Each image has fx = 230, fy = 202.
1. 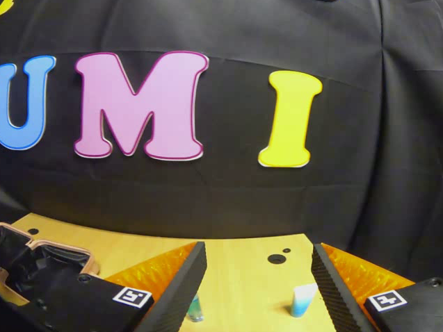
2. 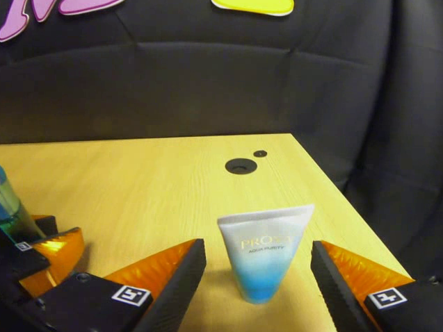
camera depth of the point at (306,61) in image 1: 53.4 centimetres
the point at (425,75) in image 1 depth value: 43.5 centimetres
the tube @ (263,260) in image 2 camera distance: 13.1 centimetres
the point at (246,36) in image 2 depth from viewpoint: 34.6 centimetres
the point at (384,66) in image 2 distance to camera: 39.3 centimetres
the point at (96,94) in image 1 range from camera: 49.7 centimetres
